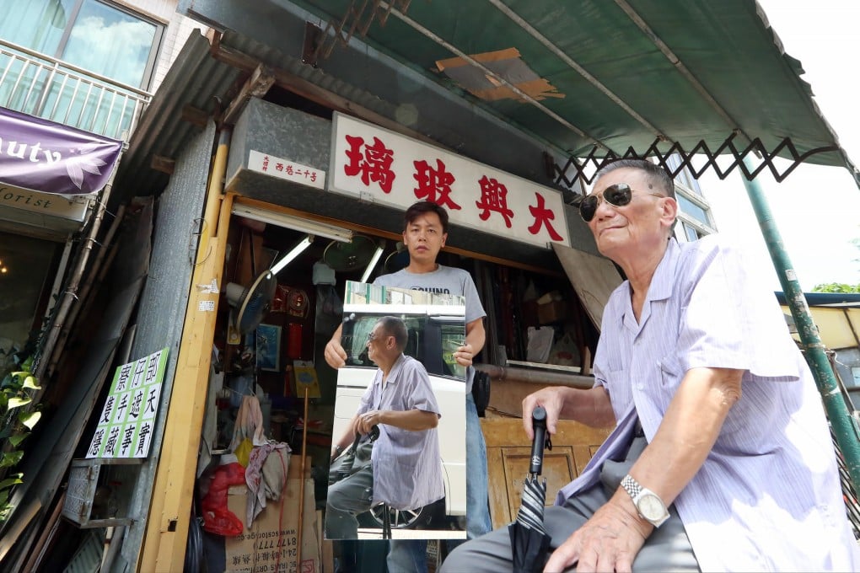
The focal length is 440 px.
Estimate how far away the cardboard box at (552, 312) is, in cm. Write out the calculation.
Opposite edges: (537, 312), (566, 312)
Actual size ~ 35.6 cm
Apparent size = 566 - 537 = 29 px
Distance = focal length * actual size / apparent size = 440 * 35.6 / 29 = 540.1 cm
